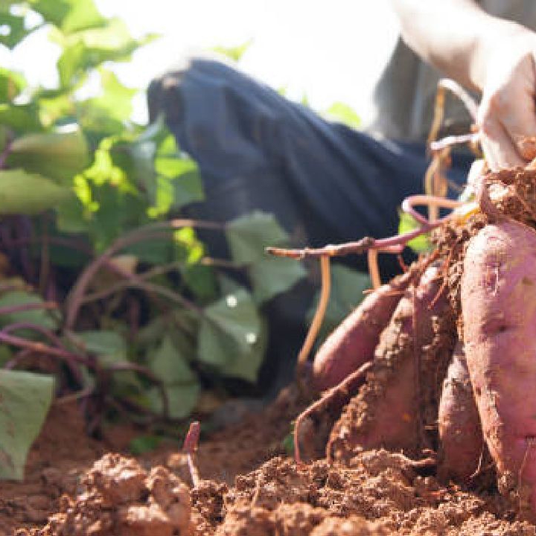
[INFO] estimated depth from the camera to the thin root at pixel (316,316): 657mm
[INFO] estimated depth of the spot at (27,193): 773mm
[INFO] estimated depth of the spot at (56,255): 941mm
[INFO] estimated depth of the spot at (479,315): 526mm
